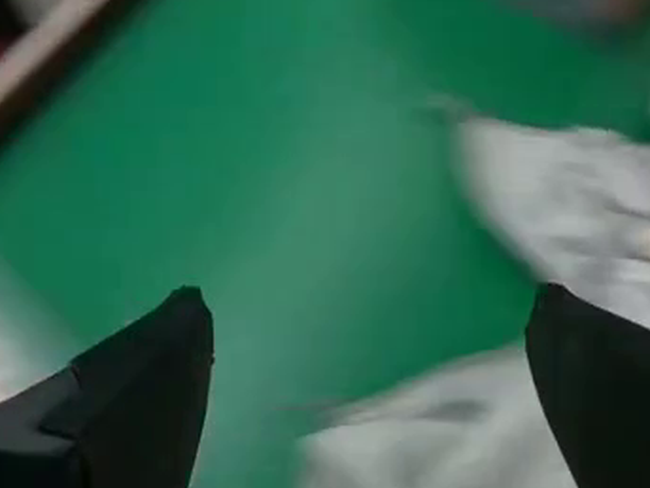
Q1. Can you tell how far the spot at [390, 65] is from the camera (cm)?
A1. 47.3 cm

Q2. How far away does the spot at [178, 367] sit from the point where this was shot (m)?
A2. 0.084 m

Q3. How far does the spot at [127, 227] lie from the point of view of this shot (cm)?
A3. 39.9 cm

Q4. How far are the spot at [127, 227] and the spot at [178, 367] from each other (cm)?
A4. 33.4 cm

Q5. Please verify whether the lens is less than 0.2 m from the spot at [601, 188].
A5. No

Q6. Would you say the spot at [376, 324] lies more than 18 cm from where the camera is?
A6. Yes

